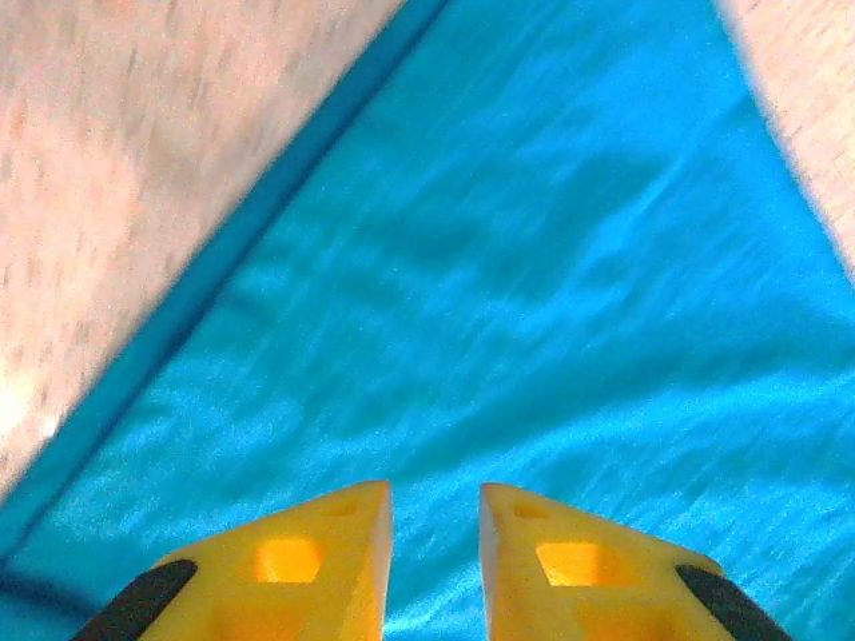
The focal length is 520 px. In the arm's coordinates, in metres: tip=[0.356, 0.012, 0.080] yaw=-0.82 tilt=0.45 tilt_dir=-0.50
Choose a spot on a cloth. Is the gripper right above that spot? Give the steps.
Cloth: pixel (535, 309)
Spot straight below the gripper: (337, 363)
Offset right in the picture ~ 0.067 m
Offset up in the picture ~ 0.009 m
Picture right, in the arm's axes = (cos(yaw), sin(yaw)) = (cos(-0.82), sin(-0.82)) = (0.682, -0.731)
Picture up, in the arm's axes = (-sin(yaw), cos(yaw)) = (0.731, 0.682)
Move = offset right * picture right + offset up * picture up = 0.067 * (0.682, -0.731) + 0.009 * (0.731, 0.682) = (0.052, -0.043) m
New position = tip + move = (0.356, 0.012) + (0.052, -0.043) = (0.408, -0.031) m
Length of the move = sqrt(0.052**2 + (-0.043)**2) = 0.067 m
Lined up (within 0.02 m)? 0.067 >= 0.02, so no
